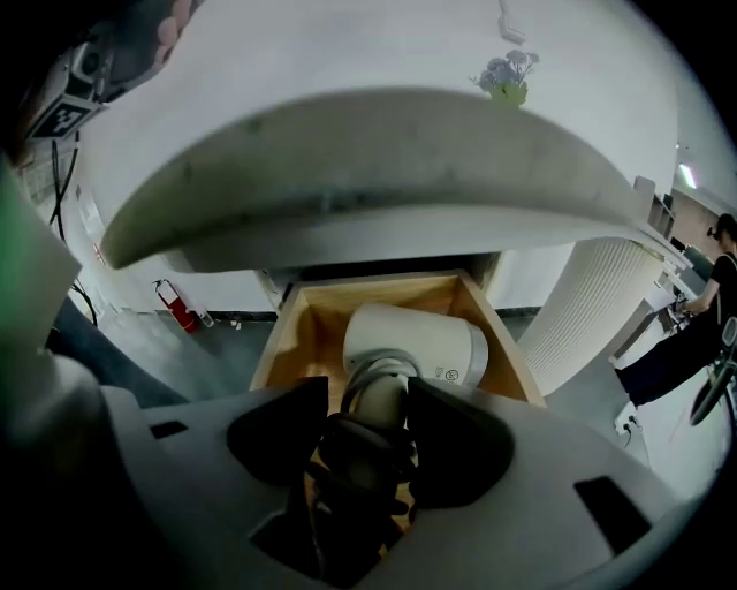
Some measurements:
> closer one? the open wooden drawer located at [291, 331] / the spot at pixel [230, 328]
the open wooden drawer located at [291, 331]
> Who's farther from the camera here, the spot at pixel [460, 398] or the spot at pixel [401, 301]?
the spot at pixel [401, 301]
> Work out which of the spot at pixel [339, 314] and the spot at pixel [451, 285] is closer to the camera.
the spot at pixel [451, 285]
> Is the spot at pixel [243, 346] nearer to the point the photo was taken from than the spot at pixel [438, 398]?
no
